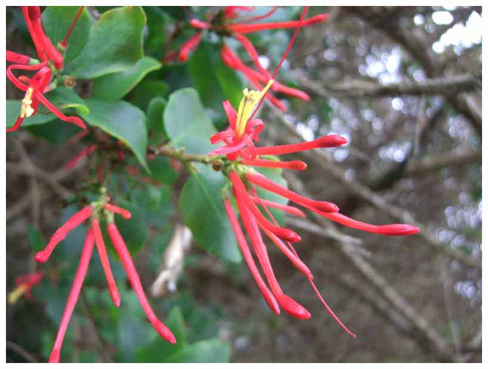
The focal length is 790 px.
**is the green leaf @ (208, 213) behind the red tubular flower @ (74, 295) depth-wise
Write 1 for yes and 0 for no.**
1

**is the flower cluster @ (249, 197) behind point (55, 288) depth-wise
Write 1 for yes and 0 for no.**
0

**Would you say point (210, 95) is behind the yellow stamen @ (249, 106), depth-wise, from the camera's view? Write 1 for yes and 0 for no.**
1

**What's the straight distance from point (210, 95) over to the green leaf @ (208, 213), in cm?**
6.6

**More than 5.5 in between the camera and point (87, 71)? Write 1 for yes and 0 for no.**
1

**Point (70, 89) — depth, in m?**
0.227

